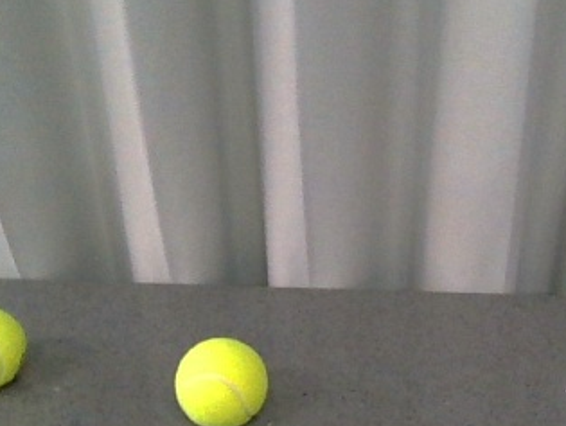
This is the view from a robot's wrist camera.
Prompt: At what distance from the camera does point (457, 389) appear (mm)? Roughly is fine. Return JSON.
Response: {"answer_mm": 563}

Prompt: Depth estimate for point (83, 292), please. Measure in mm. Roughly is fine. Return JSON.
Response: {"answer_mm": 739}

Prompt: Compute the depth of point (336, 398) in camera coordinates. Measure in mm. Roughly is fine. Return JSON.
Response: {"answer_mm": 560}

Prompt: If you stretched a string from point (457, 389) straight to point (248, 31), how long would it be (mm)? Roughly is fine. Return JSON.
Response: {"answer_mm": 355}

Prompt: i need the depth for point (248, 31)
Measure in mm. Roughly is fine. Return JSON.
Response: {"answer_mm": 651}

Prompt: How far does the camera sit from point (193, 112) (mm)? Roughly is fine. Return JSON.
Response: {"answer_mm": 683}

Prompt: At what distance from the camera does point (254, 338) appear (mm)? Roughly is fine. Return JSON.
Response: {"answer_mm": 647}

